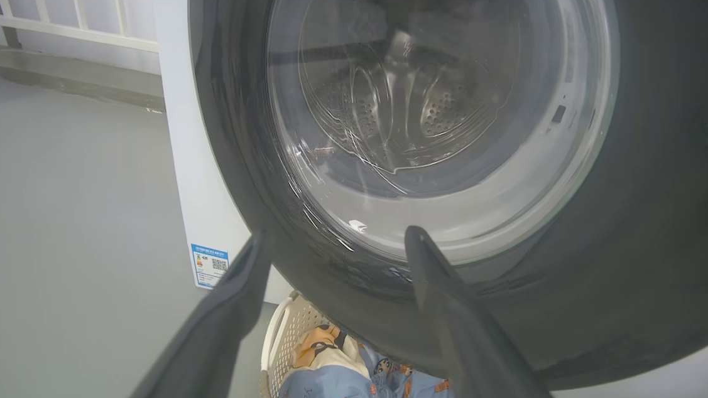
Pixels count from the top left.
- measured depth of point <293, 306>: 47.4 cm
- point <12, 92> z-depth: 117.4 cm
- point <28, 107> observed depth: 110.2 cm
- Euclidean distance point <12, 92> to point <66, 135>: 51.7 cm
